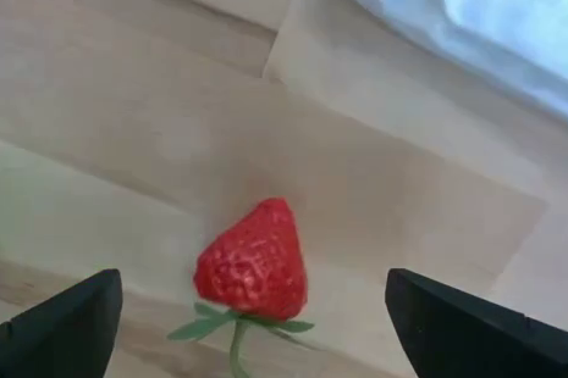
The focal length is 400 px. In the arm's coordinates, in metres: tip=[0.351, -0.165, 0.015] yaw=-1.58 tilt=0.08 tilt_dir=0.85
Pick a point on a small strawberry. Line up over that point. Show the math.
Small strawberry: at (253, 261)
Where the gripper would land: (265, 286)
Offset right in the image ≈ -0.004 m
Offset up in the image ≈ 0.010 m
Image right, in the arm's axes = (cos(yaw), sin(yaw)) = (cos(-1.58), sin(-1.58)) = (-0.009, -1.000)
Image up, in the arm's axes = (-sin(yaw), cos(yaw)) = (1.000, -0.009)
Move = offset right × image right + offset up × image up = -0.004 × (-0.009, -1.000) + 0.010 × (1.000, -0.009) = (0.010, 0.004) m
New position = tip + move = (0.351, -0.165) + (0.010, 0.004) = (0.361, -0.161) m
Distance to move = √(0.010² + 0.004²) = 0.011 m
Lined up to begin with (within 0.02 m)? 0.011 < 0.02, so yes
